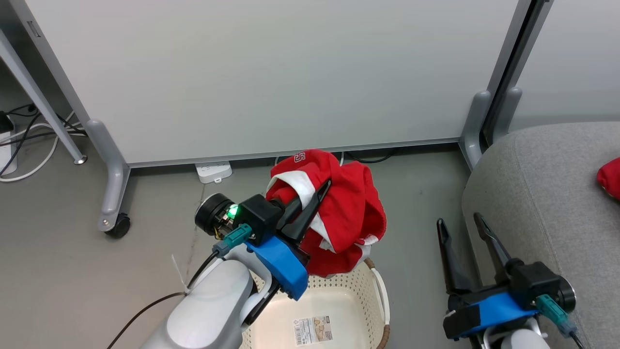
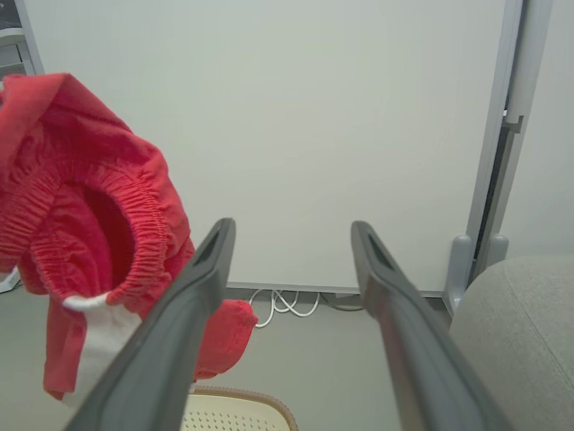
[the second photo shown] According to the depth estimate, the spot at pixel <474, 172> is 58.5 centimetres from the camera.
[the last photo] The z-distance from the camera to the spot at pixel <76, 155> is 13.8 centimetres.
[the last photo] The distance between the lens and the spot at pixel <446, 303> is 70.7 centimetres.
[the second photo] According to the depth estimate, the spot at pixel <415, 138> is 57.8 centimetres from the camera.
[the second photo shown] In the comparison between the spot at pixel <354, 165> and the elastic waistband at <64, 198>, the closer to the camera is the elastic waistband at <64, 198>.
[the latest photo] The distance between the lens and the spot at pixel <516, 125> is 53.4 centimetres.
